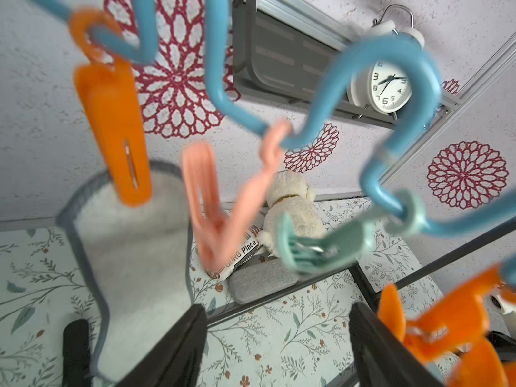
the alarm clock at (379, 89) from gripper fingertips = 39 centimeters
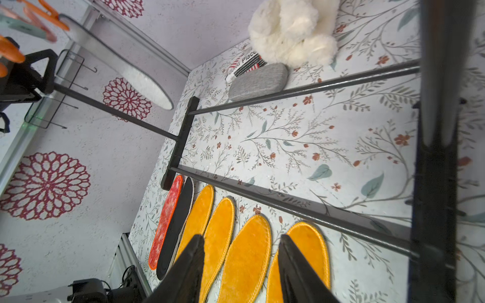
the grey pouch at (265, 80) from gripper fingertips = 31 centimeters
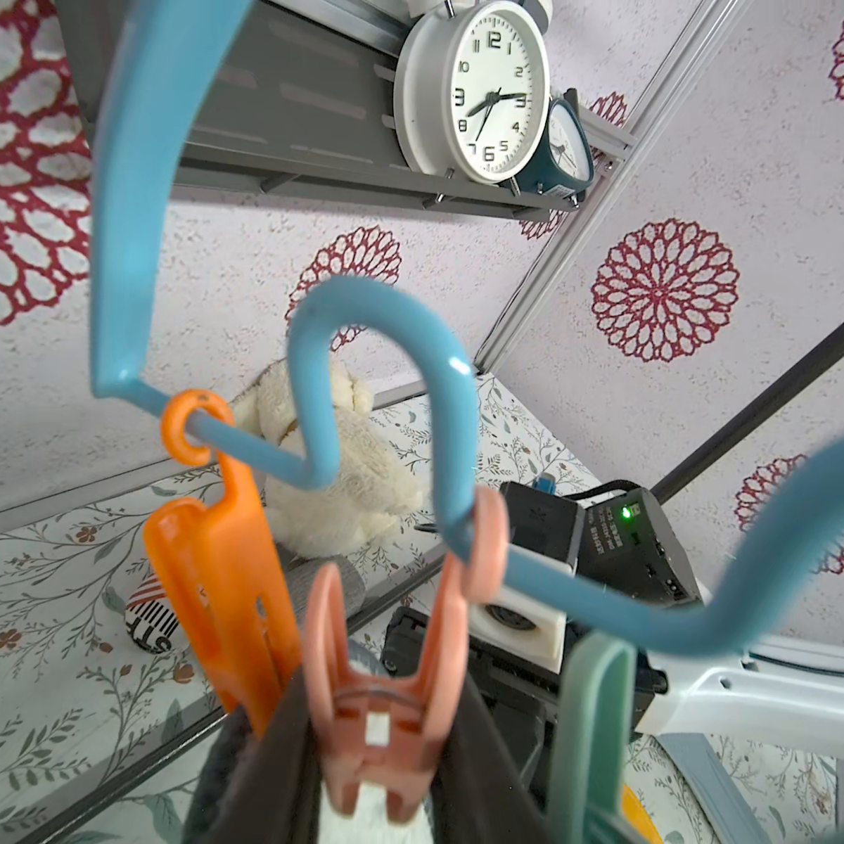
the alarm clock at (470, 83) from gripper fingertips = 36 centimeters
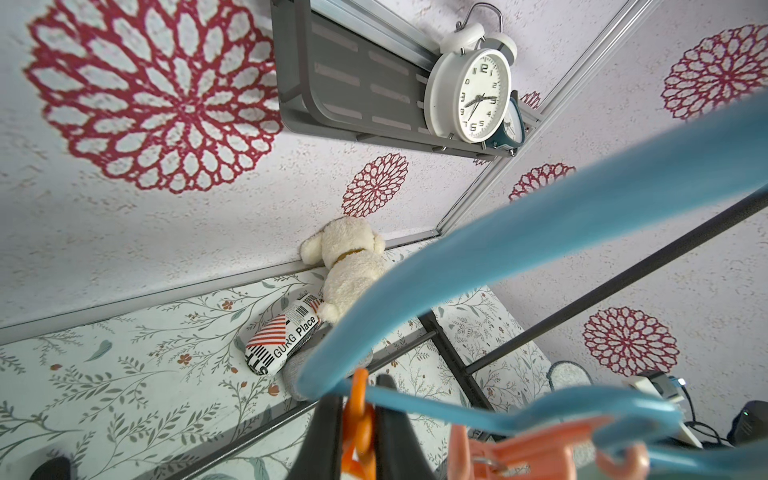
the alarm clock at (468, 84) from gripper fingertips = 36 centimeters
